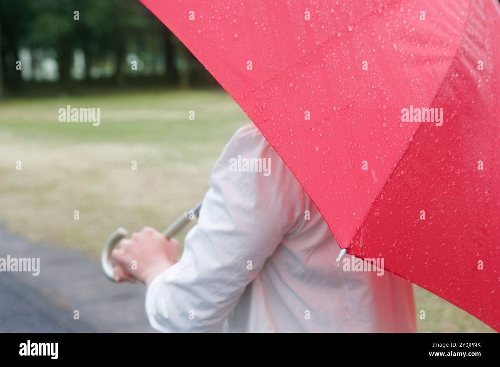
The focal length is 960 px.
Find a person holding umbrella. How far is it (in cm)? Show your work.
Pixel: (259, 262)
Endpoints: (124, 239), (411, 295)
Apparent size = sqrt((411 - 124)^2 + (295 - 239)^2) = 292 px
Actual size: about 56.0 cm
Depth = focal length * actual size / apparent size = 960 * 56.0 / 292 = 184.1 cm
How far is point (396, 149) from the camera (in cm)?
161.6
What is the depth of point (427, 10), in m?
1.680
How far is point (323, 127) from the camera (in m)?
1.614
